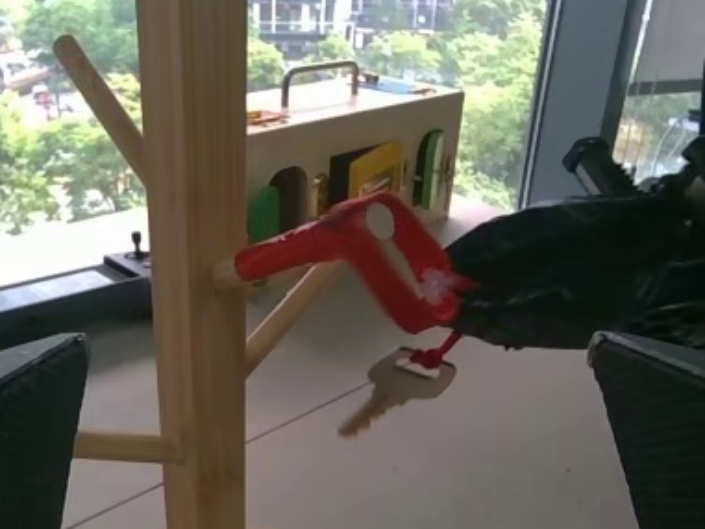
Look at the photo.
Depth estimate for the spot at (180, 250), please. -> About 8.0in.
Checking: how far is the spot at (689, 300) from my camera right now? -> About 8.3in.
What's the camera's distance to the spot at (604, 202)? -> About 8.4in.
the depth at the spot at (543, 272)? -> About 8.1in.
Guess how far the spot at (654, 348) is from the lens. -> About 3.7in.
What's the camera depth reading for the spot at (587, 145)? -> About 10.2in.
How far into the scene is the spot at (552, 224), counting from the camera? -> About 8.1in.
